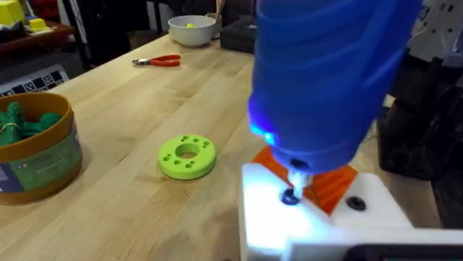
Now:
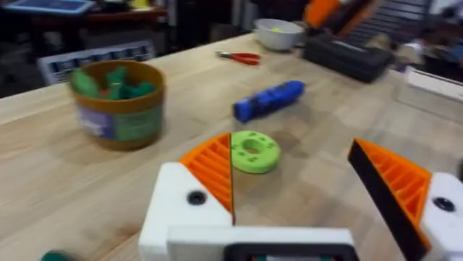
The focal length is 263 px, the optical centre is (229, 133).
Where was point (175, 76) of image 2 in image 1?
[92, 96]
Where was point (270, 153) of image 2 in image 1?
[207, 152]
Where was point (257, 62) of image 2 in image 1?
[178, 62]
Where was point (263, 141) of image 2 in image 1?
[197, 141]
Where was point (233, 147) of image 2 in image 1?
[167, 158]
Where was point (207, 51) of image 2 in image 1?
[124, 62]
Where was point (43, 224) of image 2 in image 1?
out of view
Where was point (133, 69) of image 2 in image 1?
[30, 102]
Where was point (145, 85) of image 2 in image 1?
[48, 116]
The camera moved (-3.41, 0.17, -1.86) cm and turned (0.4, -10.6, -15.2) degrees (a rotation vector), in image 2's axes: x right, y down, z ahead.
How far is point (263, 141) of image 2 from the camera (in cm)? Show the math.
In image 1: (197, 141)
Lens distortion: small
With the camera's turn undone = (197, 141) rotated by (-0.4, 10.6, 15.2) degrees = (244, 141)
Parallax in x = 244 − 263 = -19 px
Pixels from centre = 244 − 229 = 15 px
Depth = (focal length × move right − pixels from centre × move ahead) / parallax = (263 × (-3.41) − 15 × (-1.86)) / (-19) = (-896.83 − (-27.9)) / (-19) = -868.93 / (-19) = 45.7 cm
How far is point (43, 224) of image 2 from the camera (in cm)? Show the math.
In image 1: out of view, so can't triangulate
Estimated depth ≈ 30.8 cm
